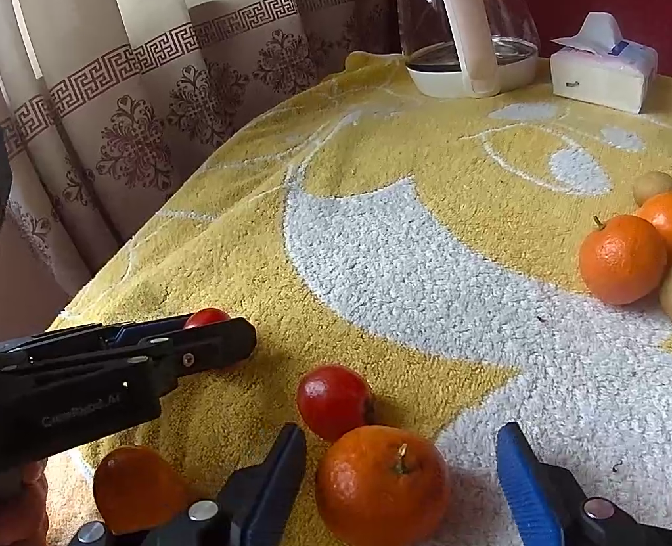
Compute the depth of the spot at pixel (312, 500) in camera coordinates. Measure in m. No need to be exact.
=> 0.12 m
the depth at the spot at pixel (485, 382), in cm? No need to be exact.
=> 14 cm
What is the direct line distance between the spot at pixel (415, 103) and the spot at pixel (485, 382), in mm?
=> 329 mm
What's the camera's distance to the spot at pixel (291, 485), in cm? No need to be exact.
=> 10 cm
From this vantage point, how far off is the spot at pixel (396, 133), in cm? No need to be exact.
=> 33 cm
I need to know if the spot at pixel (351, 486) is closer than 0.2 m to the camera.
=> Yes
